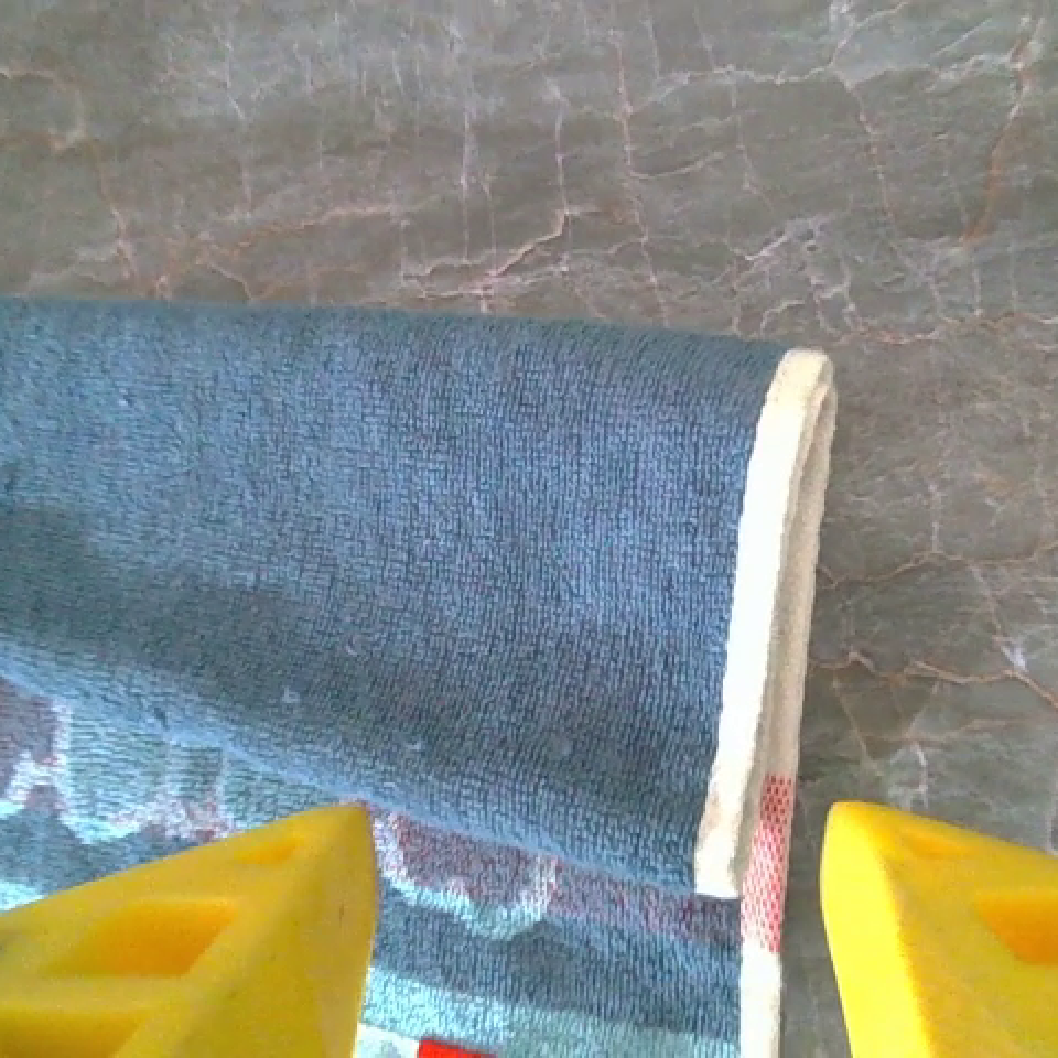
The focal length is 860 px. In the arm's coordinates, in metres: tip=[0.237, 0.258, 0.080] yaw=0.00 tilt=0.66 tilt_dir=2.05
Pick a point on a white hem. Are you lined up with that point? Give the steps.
White hem: pixel (765, 618)
Spot straight below the gripper: (692, 781)
Gap right in the image ≈ 0.013 m
Gap up in the image ≈ 0.025 m
Image right, in the arm's axes = (cos(yaw), sin(yaw)) = (cos(0.00), sin(0.00)) = (1.000, 0.000)
Image up, in the arm's axes = (-sin(yaw), cos(yaw)) = (0.000, 1.000)
Move = gap right × image right + gap up × image up = 0.013 × (1.000, 0.000) + 0.025 × (0.000, 1.000) = (0.013, 0.025) m
Target = tip + move = (0.237, 0.258) + (0.013, 0.025) = (0.250, 0.283) m
Distance to move = √(0.013² + 0.025²) = 0.028 m
Lined up (within 0.02 m)? 0.028 ≥ 0.02, so no
